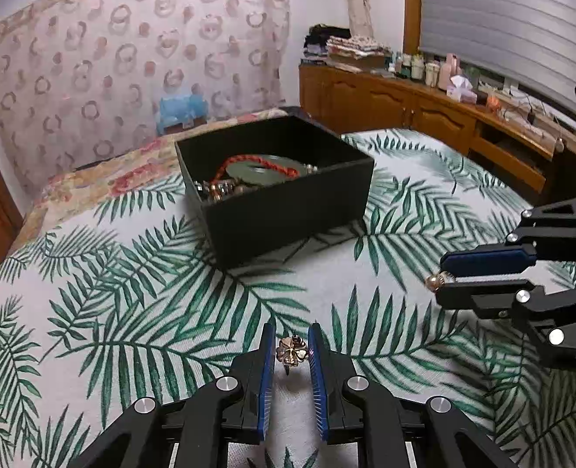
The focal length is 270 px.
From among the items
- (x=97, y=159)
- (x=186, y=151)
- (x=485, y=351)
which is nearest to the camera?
(x=485, y=351)

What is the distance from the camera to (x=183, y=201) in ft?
0.83

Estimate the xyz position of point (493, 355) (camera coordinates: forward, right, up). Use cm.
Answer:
(12.4, 13.5, -7.4)

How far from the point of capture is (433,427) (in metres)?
0.05

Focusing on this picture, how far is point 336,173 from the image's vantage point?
0.18 m

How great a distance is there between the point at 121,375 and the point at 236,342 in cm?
7.7

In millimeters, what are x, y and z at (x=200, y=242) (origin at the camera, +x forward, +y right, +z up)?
(206, -69, -6)

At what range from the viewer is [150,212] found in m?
0.24

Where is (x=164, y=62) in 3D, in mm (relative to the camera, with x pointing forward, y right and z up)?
(1471, -853, 1233)

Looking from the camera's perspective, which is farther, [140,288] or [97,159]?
[97,159]

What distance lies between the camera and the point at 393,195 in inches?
9.94

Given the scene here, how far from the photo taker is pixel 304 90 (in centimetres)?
202.0

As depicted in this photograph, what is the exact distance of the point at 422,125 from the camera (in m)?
1.20

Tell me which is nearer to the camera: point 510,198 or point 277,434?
point 277,434

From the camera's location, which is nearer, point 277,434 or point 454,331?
point 277,434

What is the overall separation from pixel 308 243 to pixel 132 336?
142mm

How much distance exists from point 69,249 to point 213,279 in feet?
0.57

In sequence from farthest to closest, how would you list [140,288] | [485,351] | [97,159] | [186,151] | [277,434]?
[97,159] > [186,151] > [140,288] > [485,351] > [277,434]

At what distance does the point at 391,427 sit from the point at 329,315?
103mm

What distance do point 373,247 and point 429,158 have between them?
0.22 m

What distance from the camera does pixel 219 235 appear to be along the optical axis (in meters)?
0.16

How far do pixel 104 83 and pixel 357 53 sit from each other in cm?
164.9

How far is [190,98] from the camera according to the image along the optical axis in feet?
5.58
